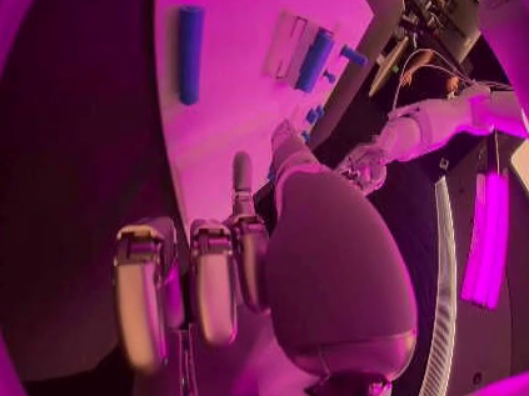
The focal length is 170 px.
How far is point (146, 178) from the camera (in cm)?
12.3
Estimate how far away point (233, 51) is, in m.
0.110
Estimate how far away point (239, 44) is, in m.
0.109
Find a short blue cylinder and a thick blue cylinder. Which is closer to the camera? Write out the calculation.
Short blue cylinder: at (354, 56), depth ≈ 22.4 cm
Thick blue cylinder: at (313, 65), depth ≈ 16.1 cm
Comparison: 16.1 < 22.4
Closer: thick blue cylinder
